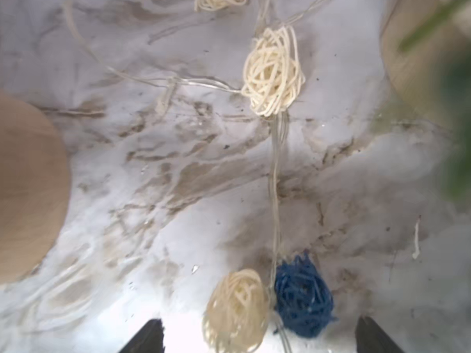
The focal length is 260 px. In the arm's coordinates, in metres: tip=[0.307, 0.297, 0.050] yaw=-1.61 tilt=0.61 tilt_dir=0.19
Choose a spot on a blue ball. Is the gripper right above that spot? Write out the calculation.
Blue ball: at (302, 300)
Going straight down, the gripper lands at: (268, 314)
Error right in the image ≈ 0.015 m
Error up in the image ≈ 0.006 m
Image right, in the arm's axes = (cos(yaw), sin(yaw)) = (cos(-1.61), sin(-1.61)) = (-0.039, -0.999)
Image up, in the arm's axes = (-sin(yaw), cos(yaw)) = (0.999, -0.039)
Move = error right × image right + error up × image up = 0.015 × (-0.039, -0.999) + 0.006 × (0.999, -0.039) = (0.005, -0.015) m
Target = tip + move = (0.307, 0.297) + (0.005, -0.015) = (0.312, 0.282) m
Distance to move = √(0.005² + (-0.015)²) = 0.016 m
Lined up (within 0.02 m)? 0.016 < 0.02, so yes
